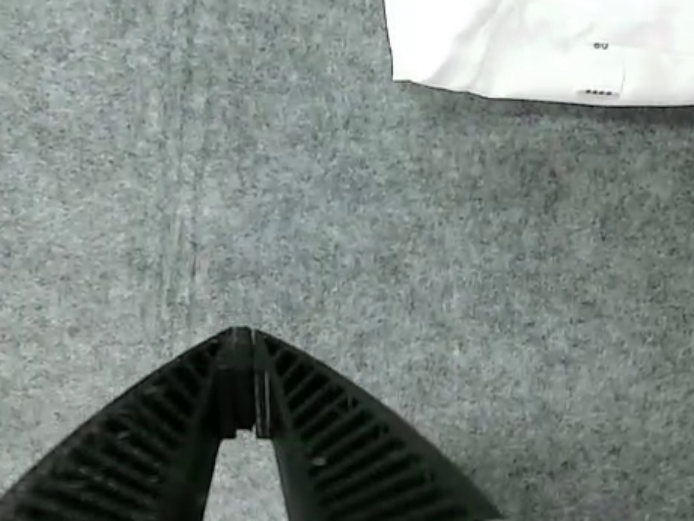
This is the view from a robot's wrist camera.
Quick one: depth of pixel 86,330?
Approx. 0.240 m.

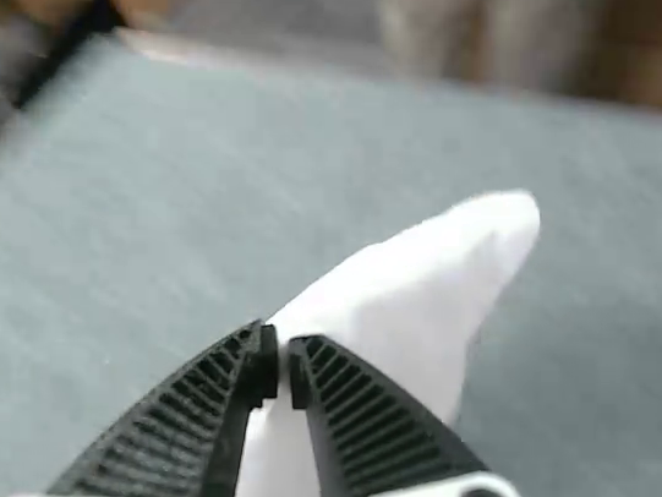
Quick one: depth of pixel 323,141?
Approx. 0.432 m.

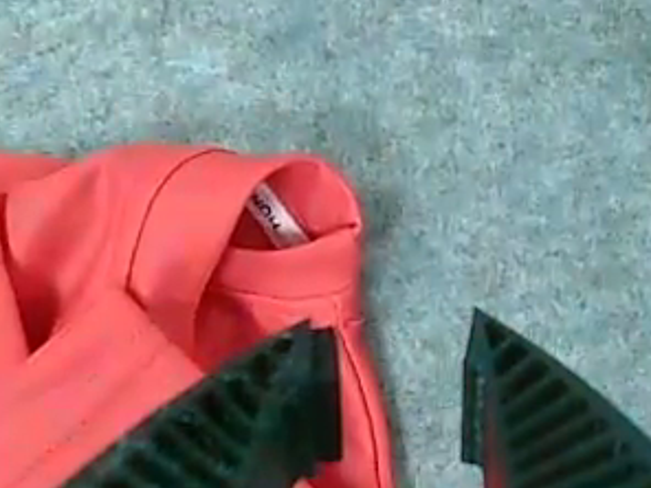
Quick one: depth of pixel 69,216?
Approx. 0.269 m.

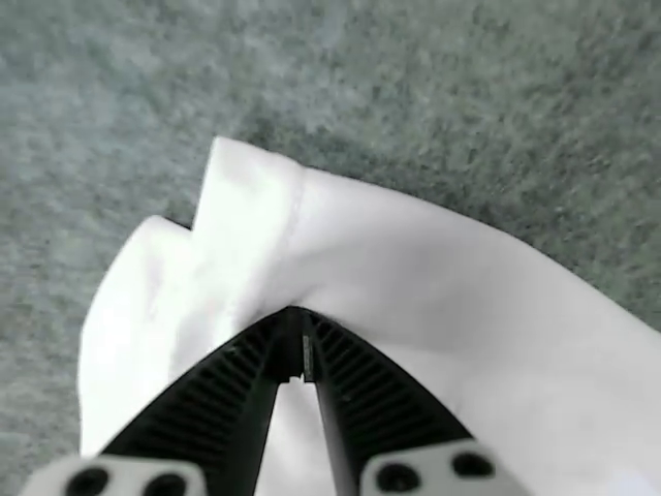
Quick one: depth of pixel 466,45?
Approx. 0.097 m.

